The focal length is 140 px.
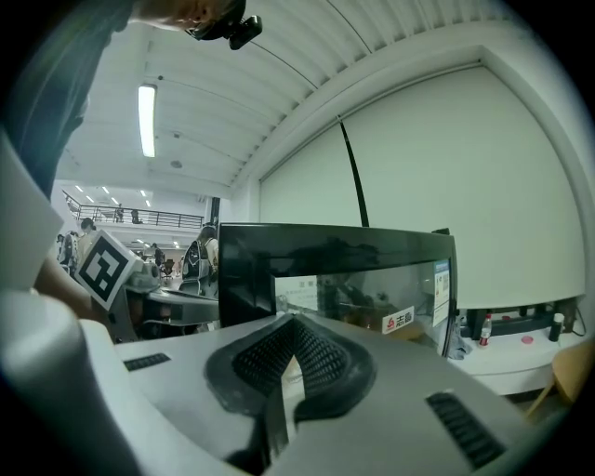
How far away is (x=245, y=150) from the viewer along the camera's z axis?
1.989m

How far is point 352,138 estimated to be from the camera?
1.179 metres

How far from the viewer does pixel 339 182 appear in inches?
50.21

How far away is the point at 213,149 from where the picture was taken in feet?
5.958

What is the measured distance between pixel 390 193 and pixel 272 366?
1239mm

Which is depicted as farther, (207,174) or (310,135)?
(207,174)

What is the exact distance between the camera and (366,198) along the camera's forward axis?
1097 millimetres

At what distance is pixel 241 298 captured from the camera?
10.5 cm

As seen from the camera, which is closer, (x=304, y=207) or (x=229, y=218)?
(x=304, y=207)

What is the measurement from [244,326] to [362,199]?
1271 millimetres

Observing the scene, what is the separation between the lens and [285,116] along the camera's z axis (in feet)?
4.915

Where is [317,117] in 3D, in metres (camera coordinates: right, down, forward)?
(0.230, -1.424, 1.287)

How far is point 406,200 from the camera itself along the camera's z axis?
0.861 metres

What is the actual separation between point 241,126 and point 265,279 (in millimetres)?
2298

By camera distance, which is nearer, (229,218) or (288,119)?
(288,119)

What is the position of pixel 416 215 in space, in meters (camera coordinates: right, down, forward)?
(0.838, -0.192, 0.813)

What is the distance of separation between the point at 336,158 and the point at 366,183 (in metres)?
0.465
